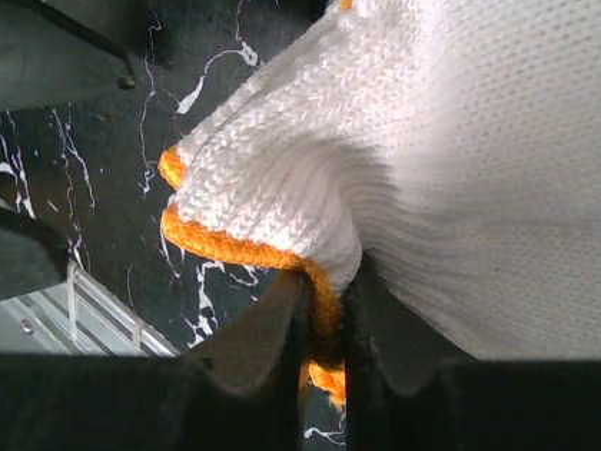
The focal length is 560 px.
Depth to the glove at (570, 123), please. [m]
0.093 meters
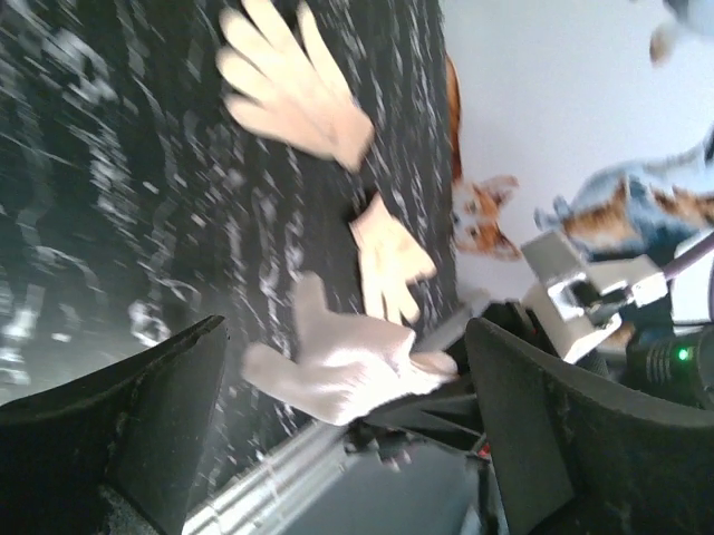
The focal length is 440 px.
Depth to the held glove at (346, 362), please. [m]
0.298 meters
